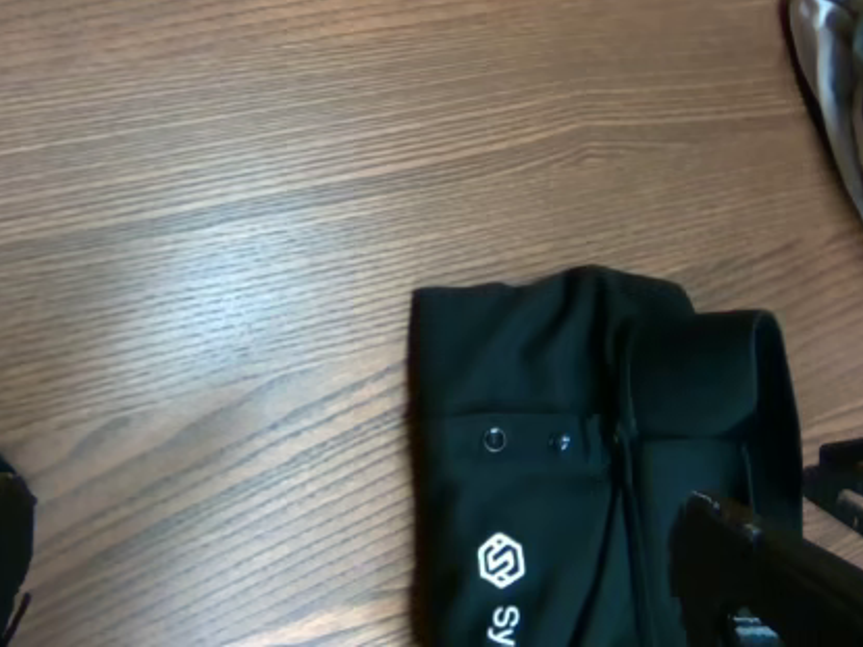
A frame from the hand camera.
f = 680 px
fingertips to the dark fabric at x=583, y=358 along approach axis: 23 cm.
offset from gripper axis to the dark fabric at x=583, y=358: 12 cm right, 13 cm down.
